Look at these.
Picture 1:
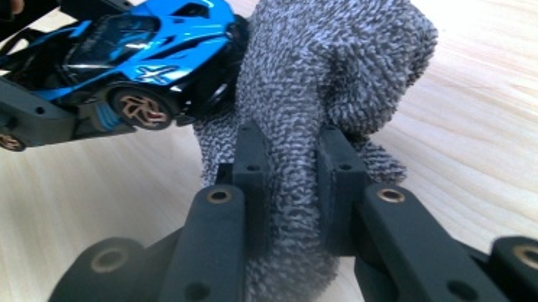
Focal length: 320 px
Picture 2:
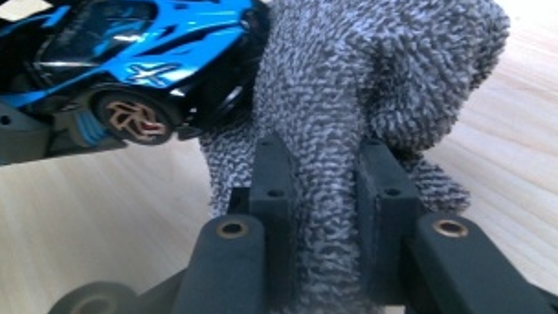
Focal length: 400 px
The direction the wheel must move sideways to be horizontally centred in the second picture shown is right.
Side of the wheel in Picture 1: left.
